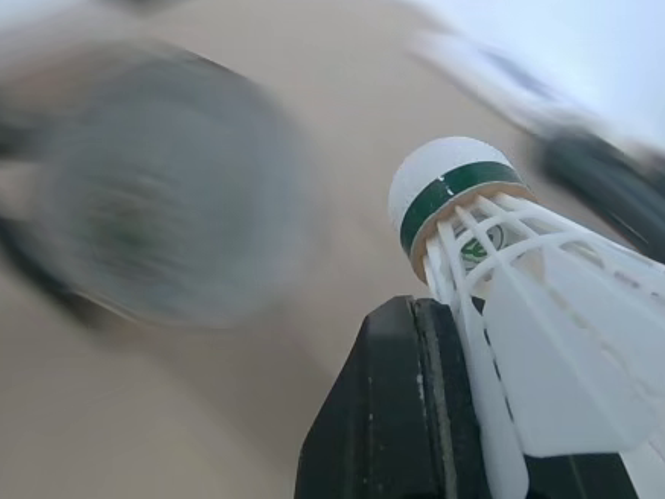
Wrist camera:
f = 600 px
Q: Tell me the distance from the viewpoint to the surface at (484, 67). Answer in cm. Just the number.
A: 63.1
Q: Can you measure the surface at (405, 230) to the surface at (620, 251) in cm? Just the number.
A: 3.6
Q: Which is the closer of the two, the surface at (635, 219) or the surface at (542, 134)?
A: surface at (635, 219)
Q: Does the surface at (405, 230) lie beyond 20 cm of the camera? Answer yes or no.
A: No.
Q: I want to know how far the surface at (620, 251) is from the camera. Answer in cm. Just the number.
A: 8.6
Q: What's the distance to the surface at (539, 78) from the camera position in cm? Just the number.
A: 65.6
Q: how far away is the surface at (487, 420) from the camera in this shot
Answer in cm. Just the number.
A: 6.2
